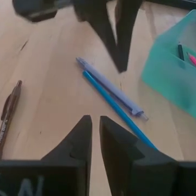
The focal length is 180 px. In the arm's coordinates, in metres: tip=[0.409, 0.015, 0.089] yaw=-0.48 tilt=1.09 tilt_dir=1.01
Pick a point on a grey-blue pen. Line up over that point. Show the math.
Grey-blue pen: pixel (111, 90)
Going straight down, the gripper lands at: (69, 178)
Error right in the picture ≈ 0.055 m
Error up in the picture ≈ 0.120 m
Picture right, in the arm's axes = (cos(yaw), sin(yaw)) = (cos(-0.48), sin(-0.48)) = (0.887, -0.462)
Picture up, in the arm's axes = (-sin(yaw), cos(yaw)) = (0.462, 0.887)
Move = error right × picture right + error up × picture up = 0.055 × (0.887, -0.462) + 0.120 × (0.462, 0.887) = (0.104, 0.081) m
Goal = tip + move = (0.409, 0.015) + (0.104, 0.081) = (0.513, 0.096) m
Distance to move = √(0.104² + 0.081²) = 0.132 m
Lined up already (within 0.02 m)? 0.132 ≥ 0.02, so no
